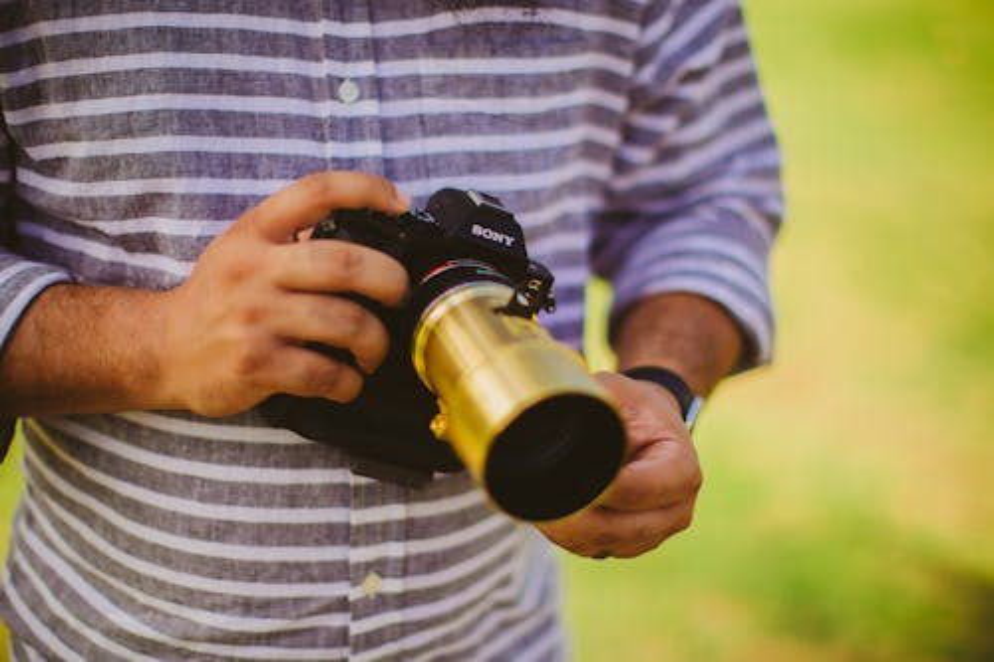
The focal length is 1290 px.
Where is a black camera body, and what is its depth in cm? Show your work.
Pixel: (432, 273)
Edge pixels: (354, 468), (482, 193)
Apparent size = √((482 - 354)² + (468 - 193)²) = 303 px
Real size ≈ 15.2 cm
Depth = focal length · real size / apparent size = 1290 · 15.2 / 303 = 64.7 cm
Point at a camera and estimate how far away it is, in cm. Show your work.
Pixel: (470, 368)
Edge pixels: (366, 209), (557, 515)
Apparent size = √((557 - 366)² + (515 - 209)²) = 361 px
Real size ≈ 16.3 cm
Depth = focal length · real size / apparent size = 1290 · 16.3 / 361 = 58.2 cm
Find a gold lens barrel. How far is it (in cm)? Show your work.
Pixel: (515, 404)
Edge pixels: (438, 299), (589, 501)
Apparent size = √((589 - 438)² + (501 - 299)²) = 252 px
Real size ≈ 11.0 cm
Depth = focal length · real size / apparent size = 1290 · 11.0 / 252 = 56.3 cm
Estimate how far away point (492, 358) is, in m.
0.541
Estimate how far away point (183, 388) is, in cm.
63.9
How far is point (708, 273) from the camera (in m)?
0.828
